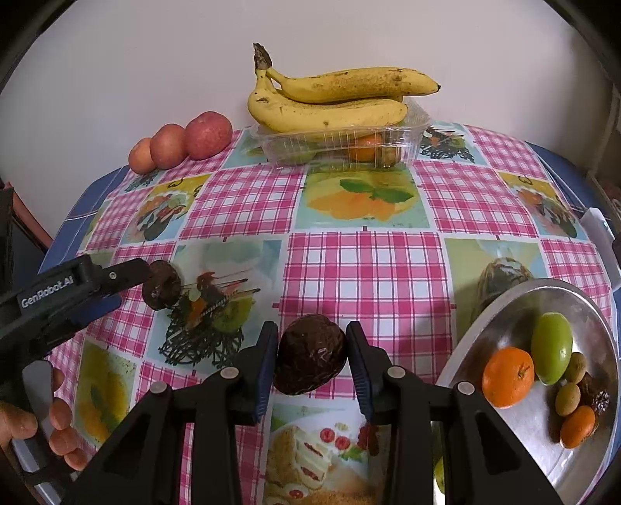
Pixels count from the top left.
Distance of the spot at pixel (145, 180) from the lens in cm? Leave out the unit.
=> 33.0
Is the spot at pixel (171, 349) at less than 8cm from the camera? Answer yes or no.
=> No
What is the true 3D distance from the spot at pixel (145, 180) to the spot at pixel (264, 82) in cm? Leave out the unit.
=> 28.1
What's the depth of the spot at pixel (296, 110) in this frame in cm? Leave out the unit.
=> 19.3
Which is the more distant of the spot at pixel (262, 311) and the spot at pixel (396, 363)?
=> spot at pixel (262, 311)
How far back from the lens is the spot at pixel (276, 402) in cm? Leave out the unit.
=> 13.4
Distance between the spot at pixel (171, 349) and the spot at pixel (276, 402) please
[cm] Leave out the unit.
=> 9.9
